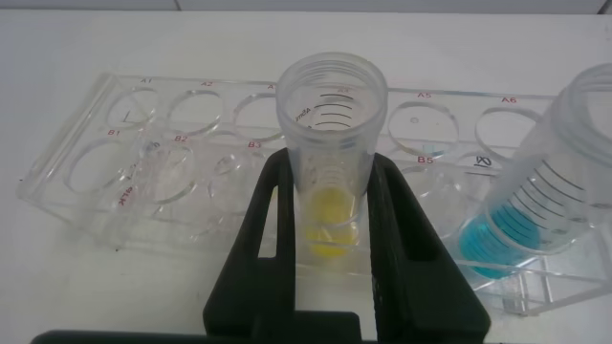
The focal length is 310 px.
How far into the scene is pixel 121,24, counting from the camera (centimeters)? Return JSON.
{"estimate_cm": 33.1}
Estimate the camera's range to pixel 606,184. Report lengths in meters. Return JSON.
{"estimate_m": 0.082}
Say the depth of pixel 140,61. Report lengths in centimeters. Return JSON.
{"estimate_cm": 29.5}
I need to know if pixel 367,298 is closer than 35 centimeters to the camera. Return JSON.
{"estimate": true}
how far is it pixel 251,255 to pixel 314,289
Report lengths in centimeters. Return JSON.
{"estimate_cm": 10.3}
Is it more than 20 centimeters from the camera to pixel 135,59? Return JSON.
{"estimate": true}
